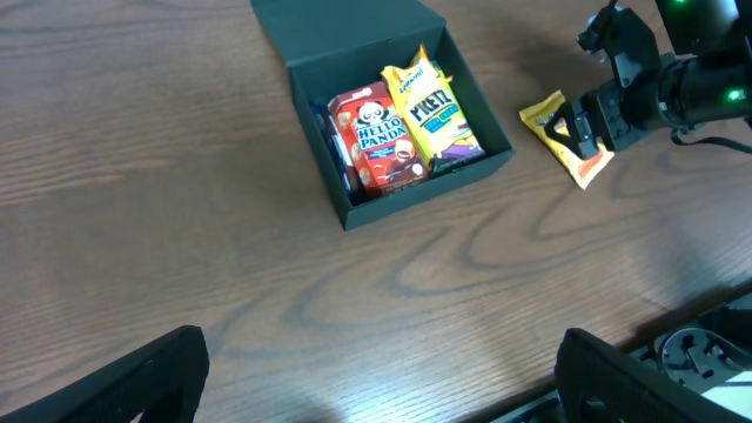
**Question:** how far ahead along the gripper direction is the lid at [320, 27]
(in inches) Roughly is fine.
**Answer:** 17

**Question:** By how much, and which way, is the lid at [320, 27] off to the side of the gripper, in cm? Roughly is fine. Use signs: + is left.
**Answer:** 7

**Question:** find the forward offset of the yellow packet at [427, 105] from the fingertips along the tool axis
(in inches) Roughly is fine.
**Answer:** 16

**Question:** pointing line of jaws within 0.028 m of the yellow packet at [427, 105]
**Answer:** nope

